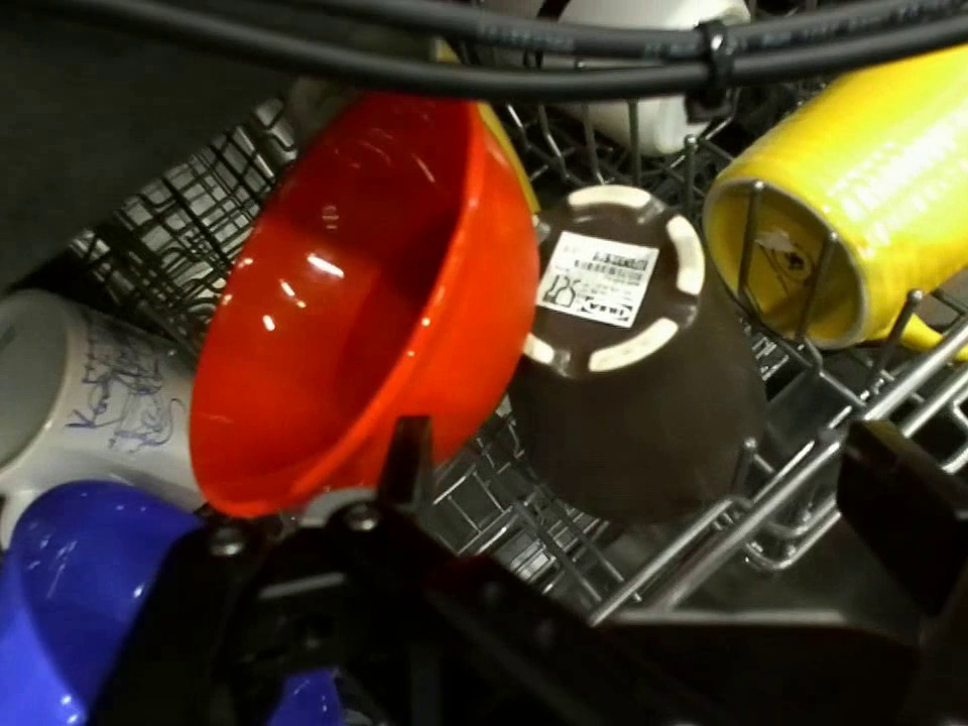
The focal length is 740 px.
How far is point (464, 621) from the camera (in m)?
0.084
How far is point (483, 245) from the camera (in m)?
0.175
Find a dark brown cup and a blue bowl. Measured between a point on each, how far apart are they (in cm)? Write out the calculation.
Dark brown cup: at (651, 435), depth ≈ 22.3 cm
Blue bowl: at (82, 595), depth ≈ 20.8 cm
Offset in the image plane ≈ 16.9 cm
Depth offset = 22.3 - 20.8 = 1.5 cm
Straight-line distance = √(offset in the image plane² + depth offset²) = √(16.9² + 1.5²) = 17.0 cm
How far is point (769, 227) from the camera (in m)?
0.277
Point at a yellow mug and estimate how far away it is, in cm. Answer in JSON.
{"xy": [924, 171], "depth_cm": 25.0}
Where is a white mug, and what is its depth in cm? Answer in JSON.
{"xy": [112, 397], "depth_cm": 27.6}
